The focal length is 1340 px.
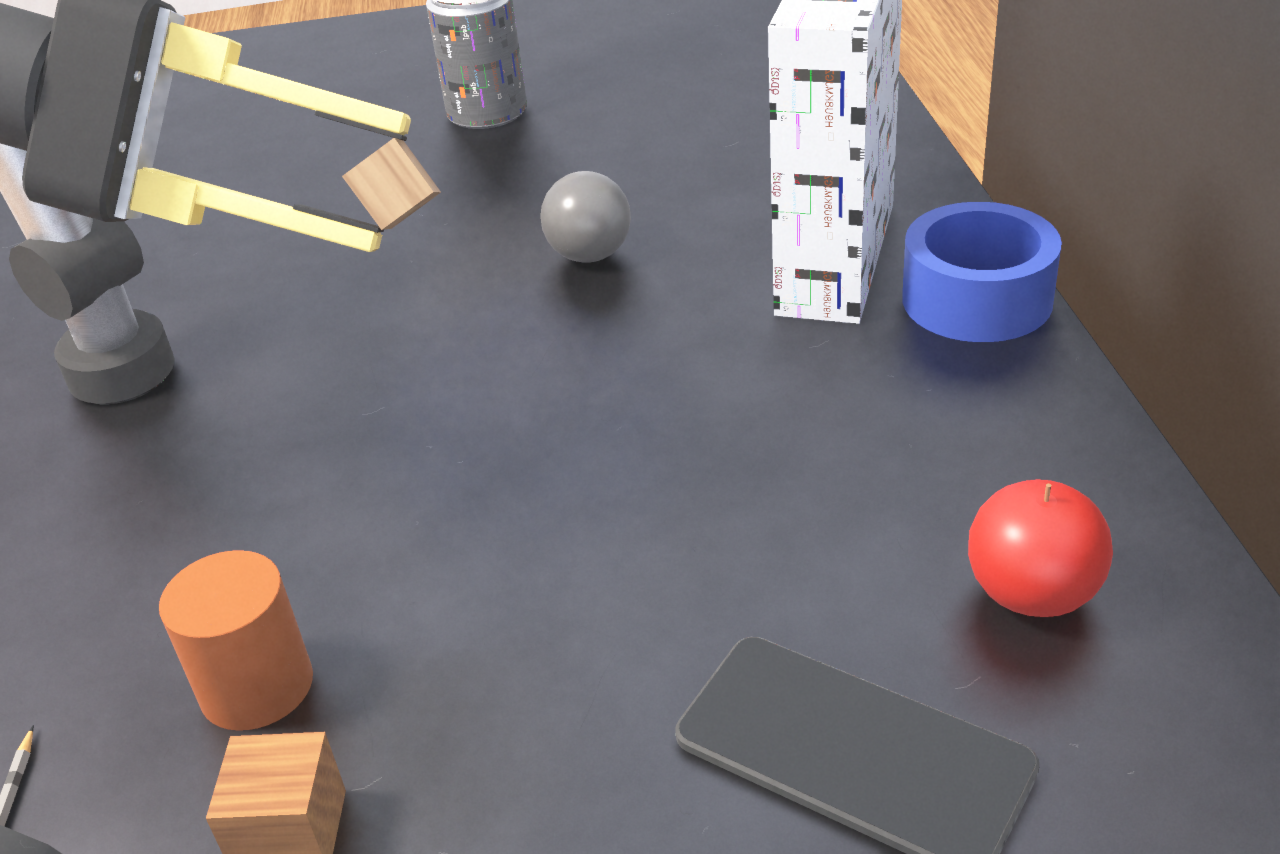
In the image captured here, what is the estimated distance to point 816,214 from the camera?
0.873 m

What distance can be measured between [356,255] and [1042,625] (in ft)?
1.968

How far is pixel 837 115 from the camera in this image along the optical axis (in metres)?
0.826

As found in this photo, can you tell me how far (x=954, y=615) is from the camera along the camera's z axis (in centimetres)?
70.5

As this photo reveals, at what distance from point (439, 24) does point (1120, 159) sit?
2.163 ft

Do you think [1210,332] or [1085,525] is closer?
[1085,525]

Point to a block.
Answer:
[277, 795]

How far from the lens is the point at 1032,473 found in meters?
0.786

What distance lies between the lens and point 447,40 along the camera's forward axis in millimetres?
1147

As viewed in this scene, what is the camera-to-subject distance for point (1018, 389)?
84.9 centimetres

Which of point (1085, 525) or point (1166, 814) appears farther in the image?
point (1085, 525)

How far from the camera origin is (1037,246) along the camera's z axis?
2.968 ft

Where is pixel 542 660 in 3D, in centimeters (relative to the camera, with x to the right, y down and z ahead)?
(-5.1, 12.2, 70.4)

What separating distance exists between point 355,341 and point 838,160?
35.9 centimetres

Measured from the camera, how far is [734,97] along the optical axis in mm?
1206

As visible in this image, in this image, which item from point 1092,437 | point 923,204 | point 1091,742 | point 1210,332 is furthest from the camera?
point 1210,332

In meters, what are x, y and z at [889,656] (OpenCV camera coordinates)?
(0.128, 0.117, 0.687)

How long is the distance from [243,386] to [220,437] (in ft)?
0.180

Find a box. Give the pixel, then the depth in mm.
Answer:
(831, 151), 842 mm
